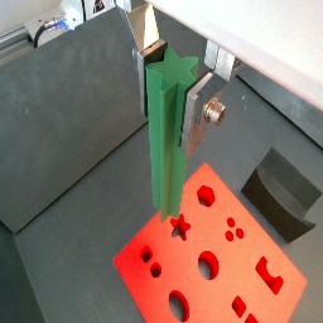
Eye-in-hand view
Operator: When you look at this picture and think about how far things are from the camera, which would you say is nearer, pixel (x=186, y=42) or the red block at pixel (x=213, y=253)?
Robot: red block at pixel (x=213, y=253)
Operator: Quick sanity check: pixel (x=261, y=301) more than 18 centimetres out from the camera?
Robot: yes
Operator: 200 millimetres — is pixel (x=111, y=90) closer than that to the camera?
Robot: no
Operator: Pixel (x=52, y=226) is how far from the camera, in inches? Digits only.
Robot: 15.3
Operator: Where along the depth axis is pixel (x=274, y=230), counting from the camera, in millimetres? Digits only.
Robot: 403
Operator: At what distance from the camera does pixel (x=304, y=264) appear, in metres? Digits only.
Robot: 0.376
